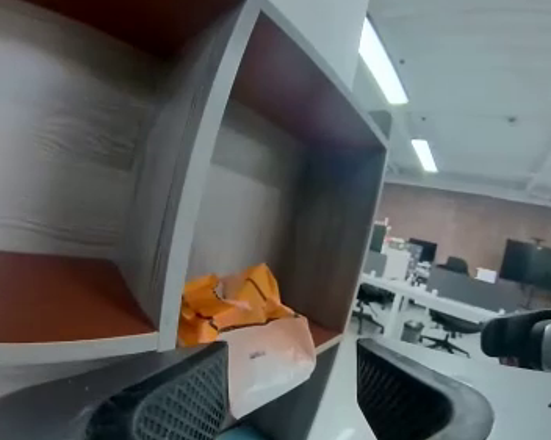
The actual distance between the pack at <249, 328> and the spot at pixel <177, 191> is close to one hundred twenty-eight millimetres.
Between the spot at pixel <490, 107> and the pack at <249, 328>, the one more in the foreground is the pack at <249, 328>.
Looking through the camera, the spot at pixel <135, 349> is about one hundred seven millimetres away.
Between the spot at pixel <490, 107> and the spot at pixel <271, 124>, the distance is three thousand one hundred twenty-three millimetres.
